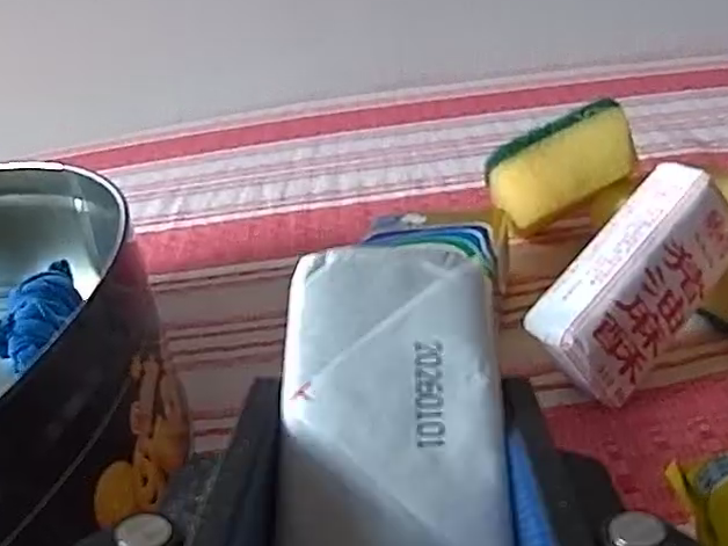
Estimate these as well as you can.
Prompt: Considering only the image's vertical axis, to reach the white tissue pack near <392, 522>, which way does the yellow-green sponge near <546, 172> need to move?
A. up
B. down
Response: B. down

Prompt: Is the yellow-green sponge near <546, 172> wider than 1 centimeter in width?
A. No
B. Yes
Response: B. Yes

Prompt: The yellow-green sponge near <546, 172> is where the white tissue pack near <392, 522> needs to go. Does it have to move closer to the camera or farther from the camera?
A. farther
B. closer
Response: A. farther

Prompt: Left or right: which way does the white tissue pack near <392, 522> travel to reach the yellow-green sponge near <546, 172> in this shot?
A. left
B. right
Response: B. right

